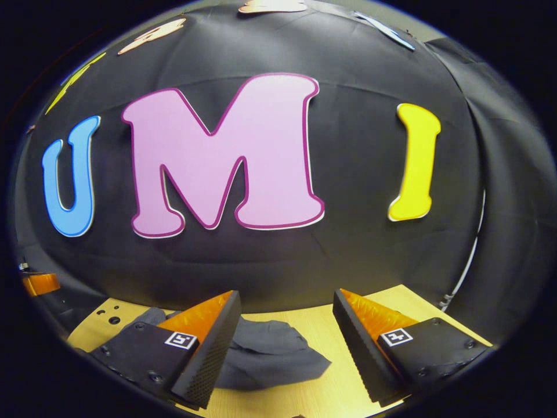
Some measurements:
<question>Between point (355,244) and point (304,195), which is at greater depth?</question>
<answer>Point (355,244)</answer>
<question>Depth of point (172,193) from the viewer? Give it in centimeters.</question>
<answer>Around 26.1 centimeters</answer>
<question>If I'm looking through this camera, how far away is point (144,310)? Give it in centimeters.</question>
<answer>Around 38.0 centimeters</answer>
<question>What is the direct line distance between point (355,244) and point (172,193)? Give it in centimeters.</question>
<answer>Around 35.6 centimeters</answer>
